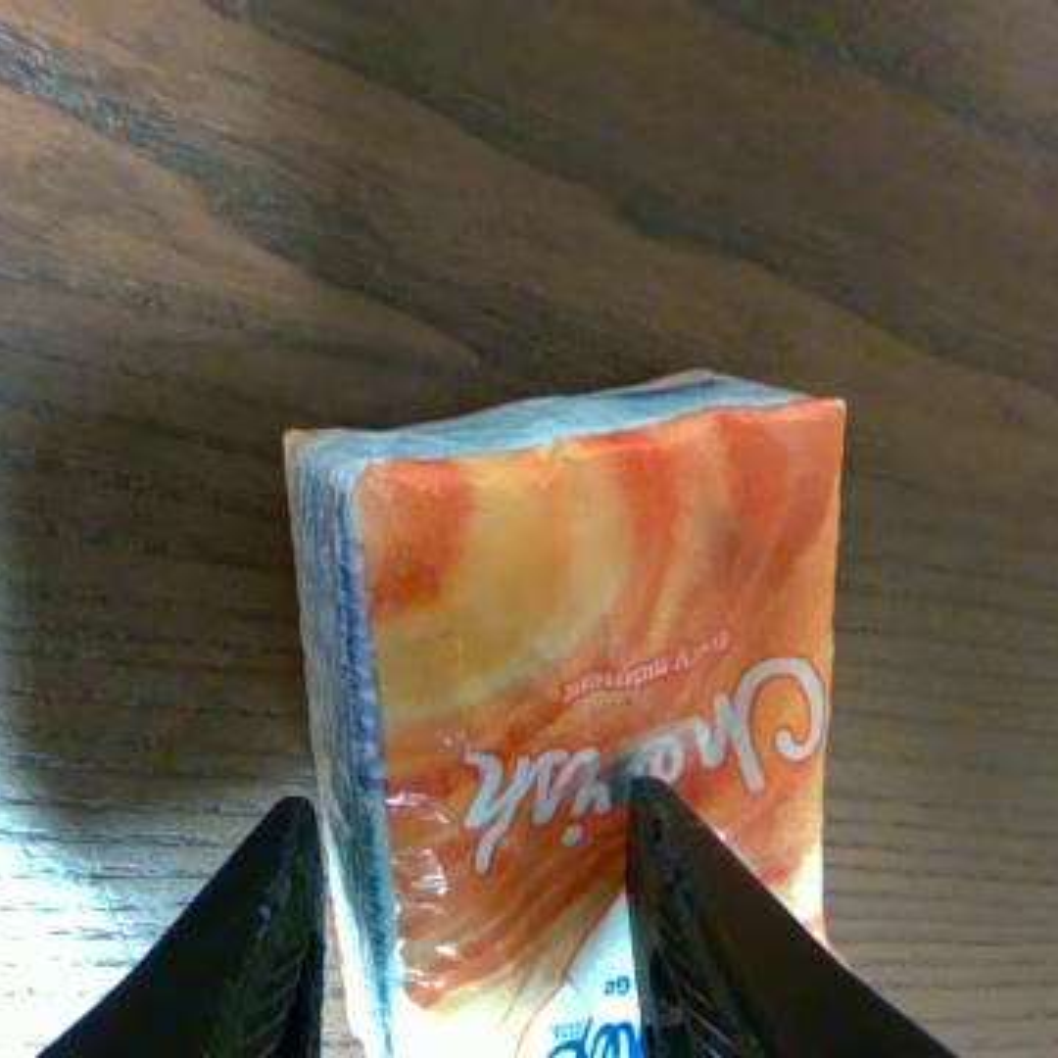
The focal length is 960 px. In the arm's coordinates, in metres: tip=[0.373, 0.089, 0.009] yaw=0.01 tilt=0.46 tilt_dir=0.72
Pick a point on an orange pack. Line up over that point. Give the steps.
Orange pack: at (580, 648)
Where the gripper would land: (448, 874)
Offset right in the picture ≈ 0.009 m
Offset up in the picture ≈ 0.024 m
Picture right, in the arm's axes = (cos(yaw), sin(yaw)) = (cos(0.01), sin(0.01)) = (1.000, 0.010)
Picture up, in the arm's axes = (-sin(yaw), cos(yaw)) = (-0.010, 1.000)
Move = offset right × picture right + offset up × picture up = 0.009 × (1.000, 0.010) + 0.024 × (-0.010, 1.000) = (0.009, 0.024) m
New position = tip + move = (0.373, 0.089) + (0.009, 0.024) = (0.382, 0.113) m
Length of the move = √(0.009² + 0.024²) = 0.026 m
Lined up before moving (within 0.02 m)? 0.026 ≥ 0.02, so no
